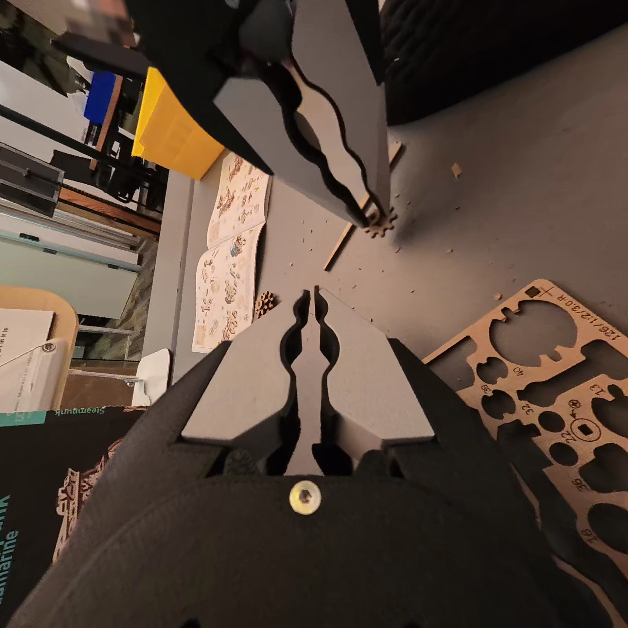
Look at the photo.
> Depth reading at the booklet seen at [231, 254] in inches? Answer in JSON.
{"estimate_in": 12.6}
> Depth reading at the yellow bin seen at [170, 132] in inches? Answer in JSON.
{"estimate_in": 15.2}
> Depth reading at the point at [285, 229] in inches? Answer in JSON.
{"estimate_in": 10.6}
